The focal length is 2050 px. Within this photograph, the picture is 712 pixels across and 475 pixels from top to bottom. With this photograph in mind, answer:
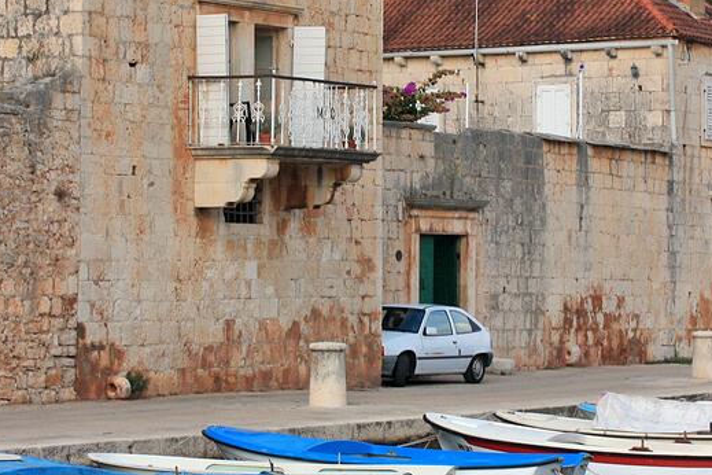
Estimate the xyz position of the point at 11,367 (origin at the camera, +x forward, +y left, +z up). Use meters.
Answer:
(25.97, 4.32, -1.62)

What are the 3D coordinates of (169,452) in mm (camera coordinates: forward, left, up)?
(21765, 1961, -2257)

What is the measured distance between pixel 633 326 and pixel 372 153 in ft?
38.8

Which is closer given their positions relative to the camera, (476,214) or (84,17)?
(84,17)

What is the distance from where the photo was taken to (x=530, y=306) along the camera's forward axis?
3733 centimetres

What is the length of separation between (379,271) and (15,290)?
25.7ft

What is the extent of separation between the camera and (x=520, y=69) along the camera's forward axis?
141ft

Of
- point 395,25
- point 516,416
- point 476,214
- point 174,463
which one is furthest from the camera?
point 395,25

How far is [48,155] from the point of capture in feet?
86.2

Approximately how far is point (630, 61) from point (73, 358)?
59.6ft

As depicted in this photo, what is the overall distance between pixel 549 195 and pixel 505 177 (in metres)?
1.43

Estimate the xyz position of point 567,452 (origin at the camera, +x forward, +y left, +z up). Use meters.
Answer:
(23.44, -2.41, -2.45)

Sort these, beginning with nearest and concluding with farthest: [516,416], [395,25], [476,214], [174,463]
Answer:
[174,463] < [516,416] < [476,214] < [395,25]

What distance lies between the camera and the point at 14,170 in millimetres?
25877

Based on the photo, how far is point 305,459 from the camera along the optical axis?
20.6 metres

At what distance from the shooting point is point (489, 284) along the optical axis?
3634 cm

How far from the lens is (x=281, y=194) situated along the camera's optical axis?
30.0 meters

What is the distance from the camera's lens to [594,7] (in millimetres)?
42663

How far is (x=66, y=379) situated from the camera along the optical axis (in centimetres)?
2652

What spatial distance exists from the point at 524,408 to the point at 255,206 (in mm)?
5205

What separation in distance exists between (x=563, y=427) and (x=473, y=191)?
12.0m

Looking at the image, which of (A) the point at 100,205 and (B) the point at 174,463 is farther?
(A) the point at 100,205

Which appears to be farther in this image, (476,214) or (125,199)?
(476,214)
